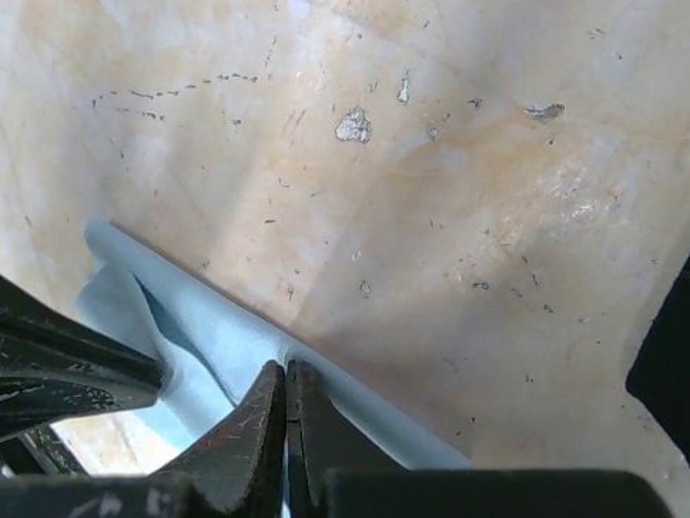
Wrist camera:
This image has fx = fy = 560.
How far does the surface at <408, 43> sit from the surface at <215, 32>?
0.057 m

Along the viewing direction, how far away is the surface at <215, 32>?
0.154 m

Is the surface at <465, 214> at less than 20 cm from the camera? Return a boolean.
true

